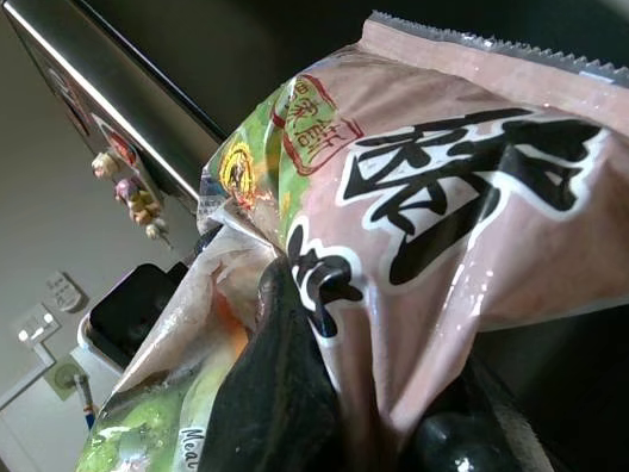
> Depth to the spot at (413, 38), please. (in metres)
Approximately 0.109 metres.
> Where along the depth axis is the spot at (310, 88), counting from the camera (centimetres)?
I'd estimate 10.5 centimetres.
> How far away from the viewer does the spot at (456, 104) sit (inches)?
Roughly 3.2 inches from the viewpoint.
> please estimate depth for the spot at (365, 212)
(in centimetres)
The depth is 6.3 centimetres.
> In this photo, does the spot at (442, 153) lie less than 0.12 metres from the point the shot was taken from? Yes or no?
Yes
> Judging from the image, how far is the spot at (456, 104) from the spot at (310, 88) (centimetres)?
Somewhere around 3.6 centimetres.
